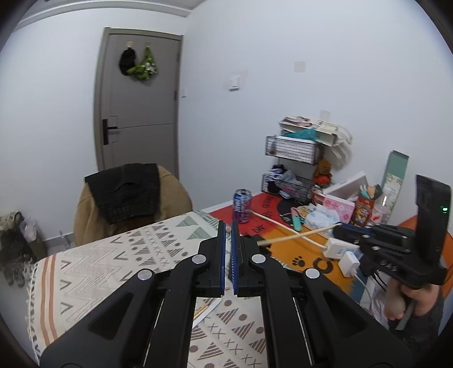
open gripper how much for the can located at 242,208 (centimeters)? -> about 6.0 cm
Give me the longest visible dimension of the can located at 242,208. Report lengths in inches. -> about 4.9 in
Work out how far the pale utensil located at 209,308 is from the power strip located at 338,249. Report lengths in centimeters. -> about 36.8 cm
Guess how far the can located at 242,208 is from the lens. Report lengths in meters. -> about 0.592 m
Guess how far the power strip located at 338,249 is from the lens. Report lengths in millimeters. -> about 385 mm
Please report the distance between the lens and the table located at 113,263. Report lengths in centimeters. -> about 35.8 cm
